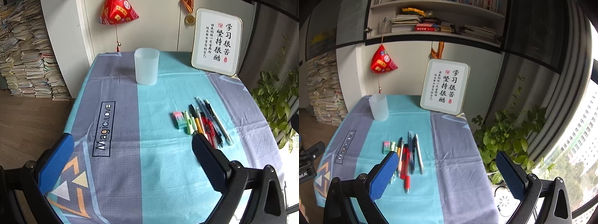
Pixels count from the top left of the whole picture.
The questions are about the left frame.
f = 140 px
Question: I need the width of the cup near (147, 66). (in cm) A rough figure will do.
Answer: I'd estimate 7 cm.

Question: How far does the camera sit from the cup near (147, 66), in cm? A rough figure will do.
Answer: Close to 39 cm.

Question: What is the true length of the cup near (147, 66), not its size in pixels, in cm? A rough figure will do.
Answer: around 12 cm

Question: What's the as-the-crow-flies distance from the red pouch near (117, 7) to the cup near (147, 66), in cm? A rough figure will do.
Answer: Roughly 36 cm.

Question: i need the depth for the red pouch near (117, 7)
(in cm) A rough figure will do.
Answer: 54 cm or so.

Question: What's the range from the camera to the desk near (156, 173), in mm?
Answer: 240 mm, roughly.

